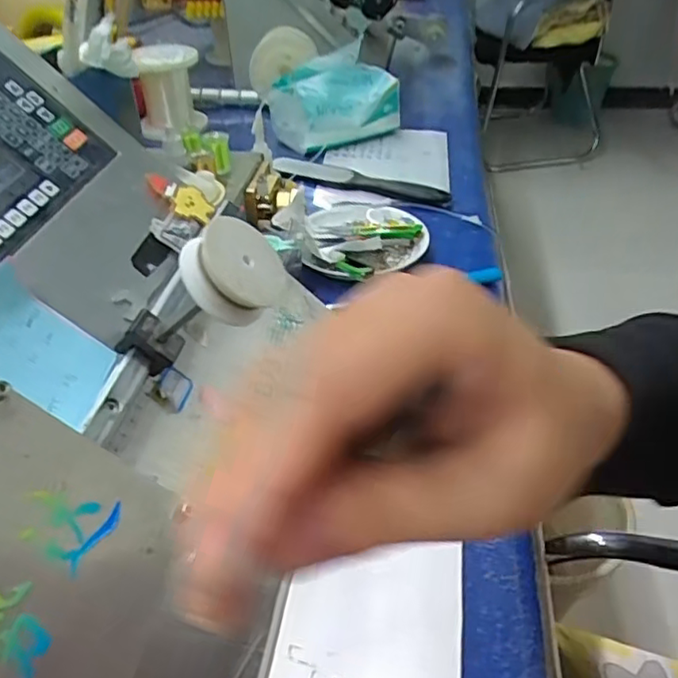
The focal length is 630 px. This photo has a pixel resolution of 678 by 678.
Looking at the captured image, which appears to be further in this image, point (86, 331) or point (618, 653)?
point (618, 653)

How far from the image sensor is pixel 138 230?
398 millimetres

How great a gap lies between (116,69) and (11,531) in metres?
0.352

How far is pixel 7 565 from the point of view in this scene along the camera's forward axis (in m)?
0.215

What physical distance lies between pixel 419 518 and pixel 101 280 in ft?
0.888

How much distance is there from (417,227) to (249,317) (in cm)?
35.0

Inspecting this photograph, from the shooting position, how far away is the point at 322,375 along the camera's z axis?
13.0 centimetres

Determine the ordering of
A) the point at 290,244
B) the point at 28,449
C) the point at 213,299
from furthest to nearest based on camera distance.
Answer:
the point at 290,244 > the point at 213,299 > the point at 28,449

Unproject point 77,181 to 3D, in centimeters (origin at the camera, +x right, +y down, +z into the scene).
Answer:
(-16.1, -9.7, 38.6)

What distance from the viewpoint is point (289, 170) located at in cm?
74.4

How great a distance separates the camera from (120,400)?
311 millimetres

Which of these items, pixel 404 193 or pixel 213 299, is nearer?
pixel 213 299

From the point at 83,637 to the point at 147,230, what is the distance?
0.832 feet

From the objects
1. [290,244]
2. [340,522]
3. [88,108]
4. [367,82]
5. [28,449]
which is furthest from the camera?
[367,82]

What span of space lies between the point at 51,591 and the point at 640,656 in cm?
55.6

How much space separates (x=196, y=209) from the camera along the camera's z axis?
0.438 m

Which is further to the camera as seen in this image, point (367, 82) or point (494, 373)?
point (367, 82)

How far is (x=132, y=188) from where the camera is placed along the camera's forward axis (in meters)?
0.419

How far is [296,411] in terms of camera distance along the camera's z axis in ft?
0.419

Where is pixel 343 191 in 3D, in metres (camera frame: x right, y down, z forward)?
(0.006, -0.168, 0.716)

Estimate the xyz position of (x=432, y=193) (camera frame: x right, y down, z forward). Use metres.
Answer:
(0.105, -0.162, 0.703)

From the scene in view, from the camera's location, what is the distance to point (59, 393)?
0.301 m

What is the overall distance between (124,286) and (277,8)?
705 mm
